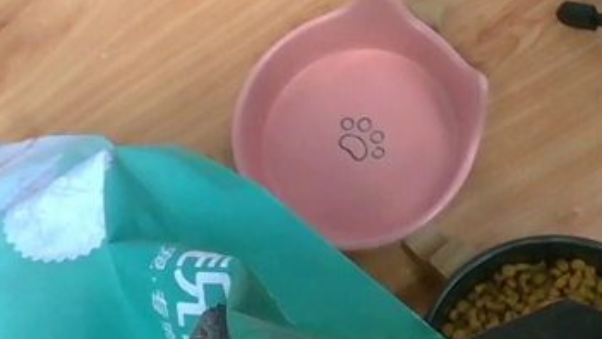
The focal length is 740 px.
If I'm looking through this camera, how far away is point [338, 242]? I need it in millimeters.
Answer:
386mm or so.
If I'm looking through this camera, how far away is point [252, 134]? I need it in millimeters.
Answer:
410mm or so.
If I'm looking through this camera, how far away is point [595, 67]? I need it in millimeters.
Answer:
426mm or so.
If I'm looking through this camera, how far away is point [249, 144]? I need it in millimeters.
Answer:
406mm or so.
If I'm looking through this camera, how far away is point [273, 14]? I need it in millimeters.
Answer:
468mm or so.
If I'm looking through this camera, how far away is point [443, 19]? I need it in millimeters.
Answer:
448mm or so.
